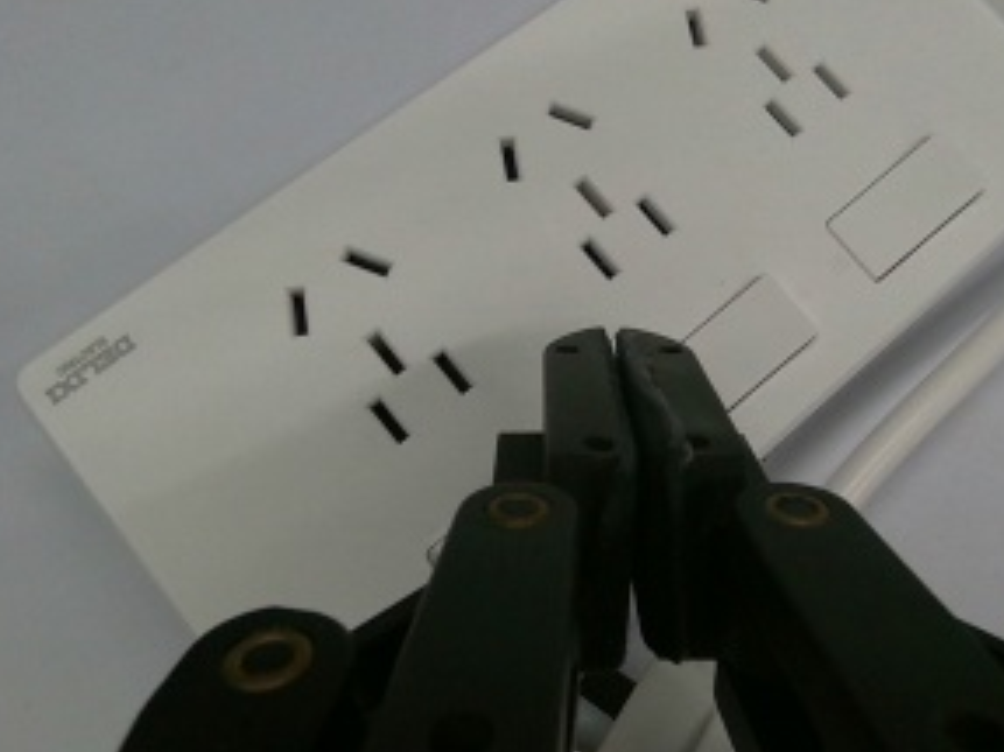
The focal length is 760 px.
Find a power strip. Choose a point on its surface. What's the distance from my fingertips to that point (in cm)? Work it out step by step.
Where the fingertips would meet: pixel (627, 402), depth ≈ 11.2 cm
Power strip: pixel (725, 166), depth ≈ 13.5 cm
Ahead = object depth − fingertip depth = 13.5 − 11.2 = 2.3 cm
Right of the fingertips ≈ 2.0 cm
Down from the fingertips ≈ -4.2 cm
Total distance = √(ahead² + right² + down²) = √(2.3² + 2.0² + (-4.2)²) = 5.2 cm
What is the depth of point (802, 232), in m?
0.134
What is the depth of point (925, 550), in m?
0.149
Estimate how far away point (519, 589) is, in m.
0.063
